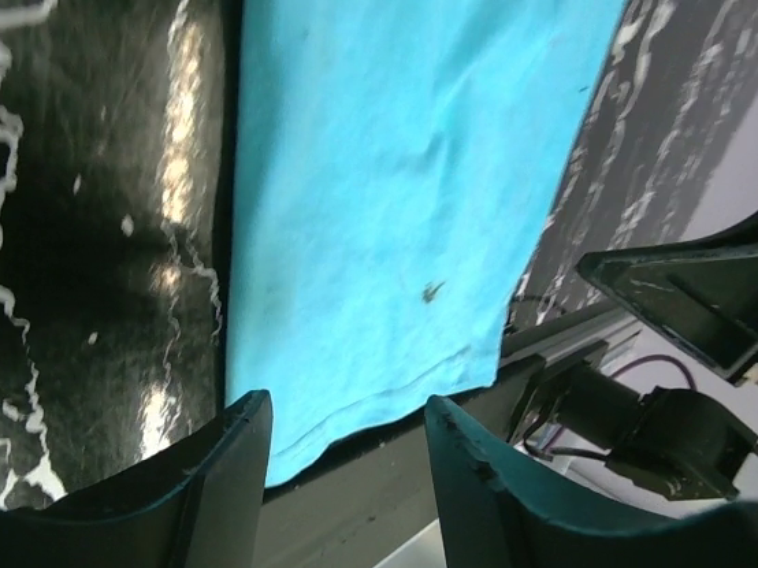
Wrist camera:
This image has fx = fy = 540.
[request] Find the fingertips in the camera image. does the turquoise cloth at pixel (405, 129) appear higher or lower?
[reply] In the camera image, the turquoise cloth at pixel (405, 129) appears higher than the fingertips.
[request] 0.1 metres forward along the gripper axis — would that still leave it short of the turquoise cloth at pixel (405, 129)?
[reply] No
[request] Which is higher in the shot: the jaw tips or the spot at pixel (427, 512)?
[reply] In the shot, the jaw tips appear higher than the spot at pixel (427, 512).
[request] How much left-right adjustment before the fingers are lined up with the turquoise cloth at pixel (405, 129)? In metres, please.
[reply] Lining my fingers up with the turquoise cloth at pixel (405, 129) takes a sideways move of 0.018 metres right.
